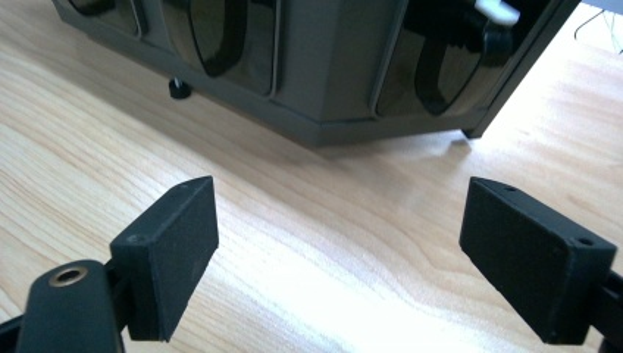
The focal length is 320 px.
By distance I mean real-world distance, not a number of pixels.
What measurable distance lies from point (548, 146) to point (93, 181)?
32.1cm

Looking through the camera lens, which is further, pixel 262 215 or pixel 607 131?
pixel 607 131

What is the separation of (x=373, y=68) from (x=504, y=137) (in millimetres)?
151

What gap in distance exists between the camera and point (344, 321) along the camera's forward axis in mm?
151

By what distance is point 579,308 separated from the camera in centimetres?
6.6

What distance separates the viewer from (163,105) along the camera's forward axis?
23.0 centimetres

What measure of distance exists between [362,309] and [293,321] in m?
0.034

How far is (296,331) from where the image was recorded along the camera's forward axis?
0.476 feet

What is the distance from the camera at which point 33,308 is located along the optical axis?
0.052m

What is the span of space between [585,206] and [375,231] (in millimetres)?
153

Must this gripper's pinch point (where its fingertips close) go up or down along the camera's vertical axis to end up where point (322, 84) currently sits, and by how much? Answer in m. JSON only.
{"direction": "up", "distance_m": 0.052}

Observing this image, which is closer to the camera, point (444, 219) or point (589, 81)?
point (444, 219)

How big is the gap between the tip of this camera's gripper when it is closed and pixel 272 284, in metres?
0.070

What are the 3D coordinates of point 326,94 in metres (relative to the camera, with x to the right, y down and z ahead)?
(0.008, -0.042, 0.164)

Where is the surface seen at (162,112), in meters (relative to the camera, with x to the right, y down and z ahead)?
(-0.105, -0.045, 0.225)

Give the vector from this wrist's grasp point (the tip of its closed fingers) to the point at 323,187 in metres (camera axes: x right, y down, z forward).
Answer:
(-0.001, 0.000, 0.087)

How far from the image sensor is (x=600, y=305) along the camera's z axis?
0.064 meters

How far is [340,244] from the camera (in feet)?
0.576

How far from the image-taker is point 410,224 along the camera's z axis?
0.190 m

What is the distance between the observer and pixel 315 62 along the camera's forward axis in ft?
0.508

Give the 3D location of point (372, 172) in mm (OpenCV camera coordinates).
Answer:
(41, -2, 212)

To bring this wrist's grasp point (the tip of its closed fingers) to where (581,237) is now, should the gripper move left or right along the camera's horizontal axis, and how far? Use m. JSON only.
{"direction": "right", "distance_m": 0.047}

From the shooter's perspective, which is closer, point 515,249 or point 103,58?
point 515,249

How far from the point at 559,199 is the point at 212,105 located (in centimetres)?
25.2

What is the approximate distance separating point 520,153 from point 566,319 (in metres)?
0.208

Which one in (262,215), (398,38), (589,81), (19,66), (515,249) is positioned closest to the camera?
(515,249)

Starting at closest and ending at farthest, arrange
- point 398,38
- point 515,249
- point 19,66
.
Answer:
point 515,249 < point 398,38 < point 19,66
